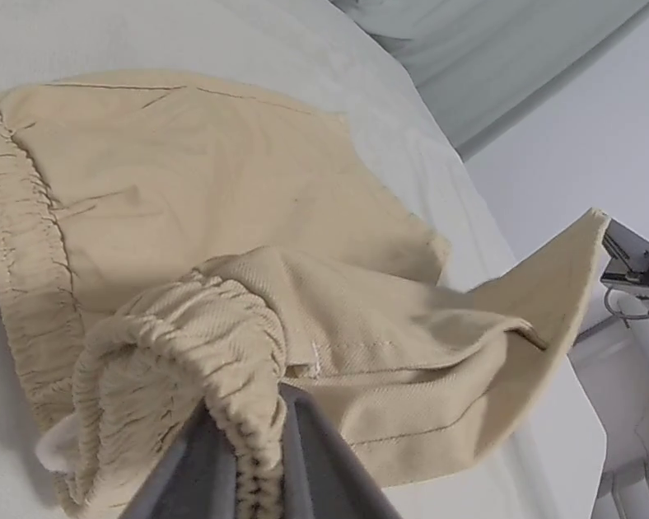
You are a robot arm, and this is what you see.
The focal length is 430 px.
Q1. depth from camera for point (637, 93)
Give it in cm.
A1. 177.2

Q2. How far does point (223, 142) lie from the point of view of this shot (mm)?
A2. 272

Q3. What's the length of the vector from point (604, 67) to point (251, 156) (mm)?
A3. 2274

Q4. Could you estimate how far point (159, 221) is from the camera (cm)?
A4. 18.2

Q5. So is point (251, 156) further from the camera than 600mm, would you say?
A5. no

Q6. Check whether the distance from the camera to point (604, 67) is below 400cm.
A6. yes

